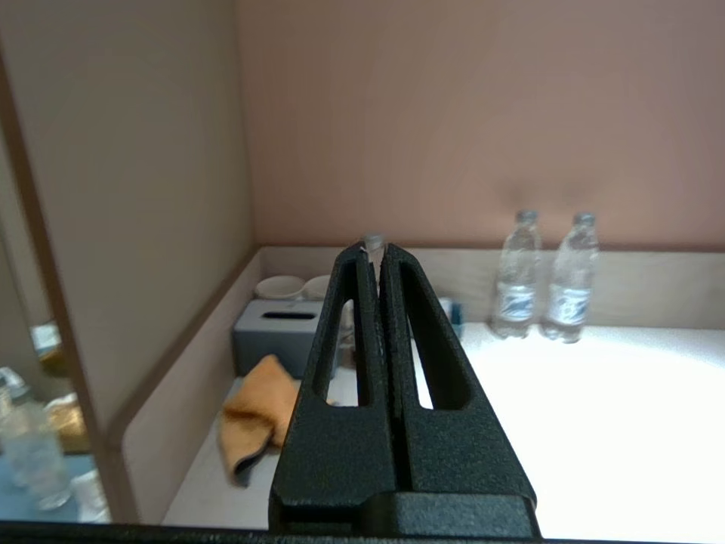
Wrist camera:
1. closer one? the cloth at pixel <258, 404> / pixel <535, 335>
The cloth at pixel <258, 404>.
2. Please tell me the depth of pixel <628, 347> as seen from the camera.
34.9 in.
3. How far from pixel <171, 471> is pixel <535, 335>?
26.1 in.
